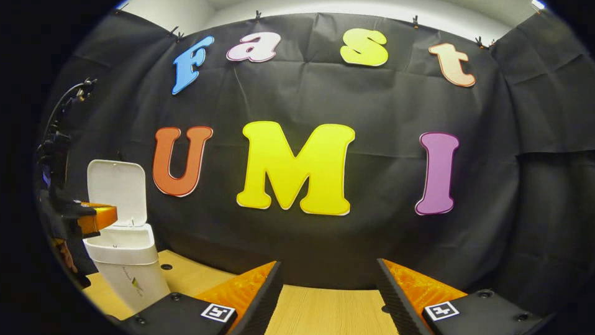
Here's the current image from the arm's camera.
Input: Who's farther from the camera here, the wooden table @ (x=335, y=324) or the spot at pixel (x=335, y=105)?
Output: That's the spot at pixel (x=335, y=105).
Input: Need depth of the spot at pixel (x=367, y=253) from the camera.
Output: That's 0.553 m.
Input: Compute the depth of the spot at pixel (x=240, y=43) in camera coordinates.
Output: Somewhere near 0.701 m.
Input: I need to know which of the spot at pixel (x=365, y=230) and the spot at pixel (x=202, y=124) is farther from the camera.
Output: The spot at pixel (x=202, y=124) sits farther back.
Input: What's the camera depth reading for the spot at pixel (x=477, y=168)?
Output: Approximately 0.503 m.
